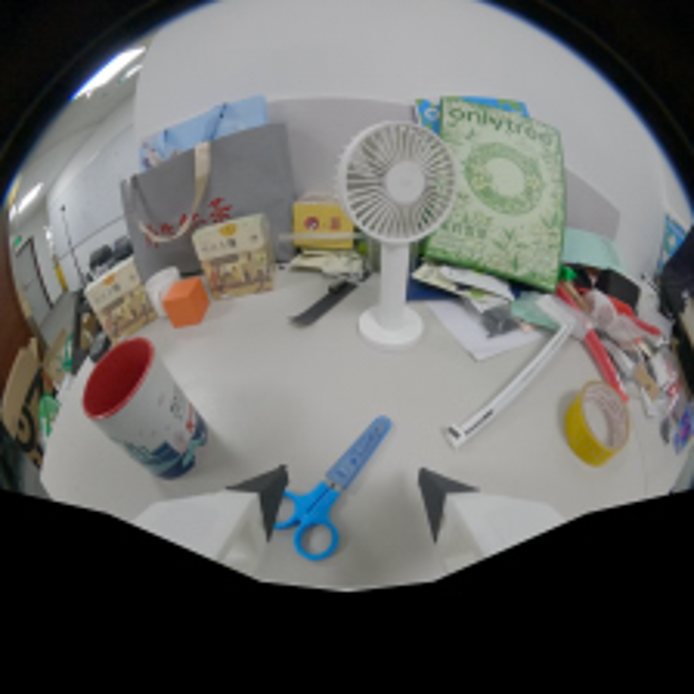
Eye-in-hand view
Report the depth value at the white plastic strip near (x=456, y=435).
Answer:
190 mm
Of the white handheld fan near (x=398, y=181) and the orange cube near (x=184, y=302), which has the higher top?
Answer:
The white handheld fan
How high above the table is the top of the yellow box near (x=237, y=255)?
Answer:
107 mm
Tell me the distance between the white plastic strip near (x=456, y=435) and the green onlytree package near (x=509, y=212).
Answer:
303 mm
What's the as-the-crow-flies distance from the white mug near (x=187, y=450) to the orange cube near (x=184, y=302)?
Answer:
209 mm
